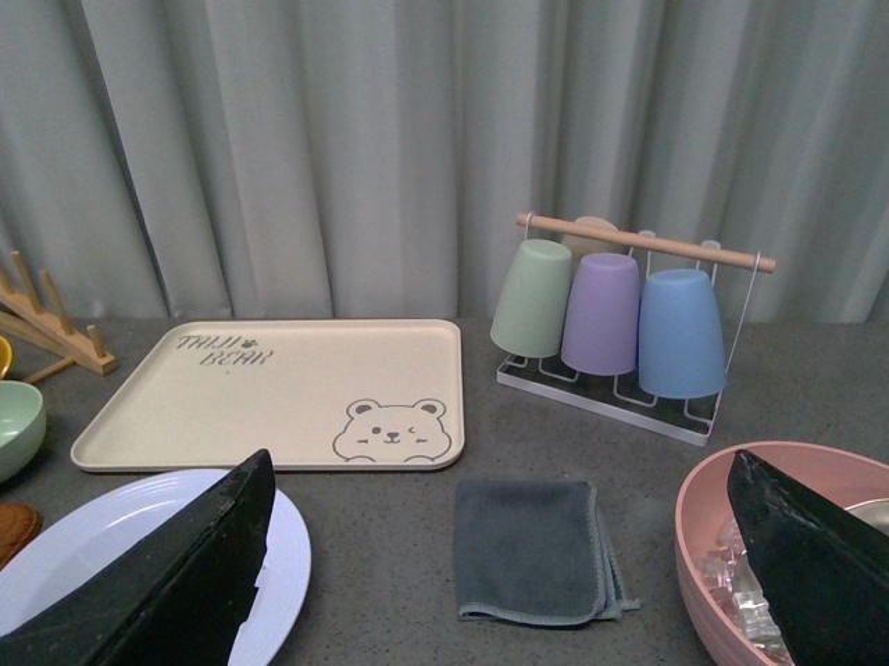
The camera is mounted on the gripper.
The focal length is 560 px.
Query: In the robot's wrist image, does the tool tip move up or down to aim at the grey cloth seen at column 535, row 562?
Result: down
Query: To line the hand up with the plate seen at column 93, row 534, how far left or right, and how far up or down?
Result: 11.0 in left / 10.7 in down
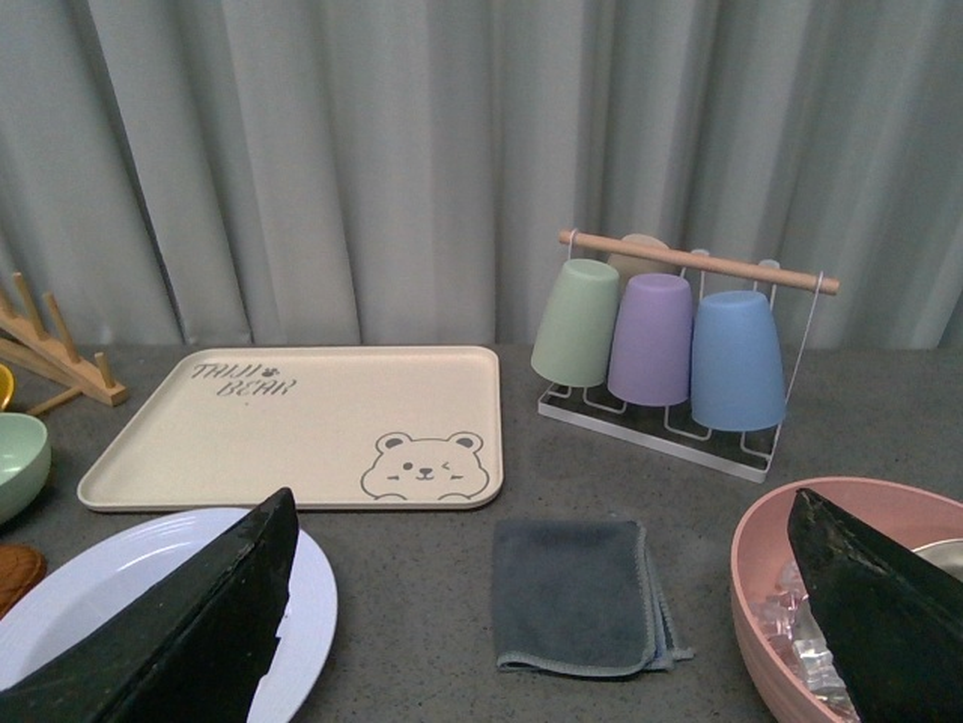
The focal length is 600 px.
Query: In the robot's wrist image, does the tool tip move up or down to aim at the plate seen at column 109, row 576?
Result: down
Query: To line the hand up with the pink bowl seen at column 918, row 518, how far left or right, and how far up or down?
Result: 11.1 in right / 8.4 in down
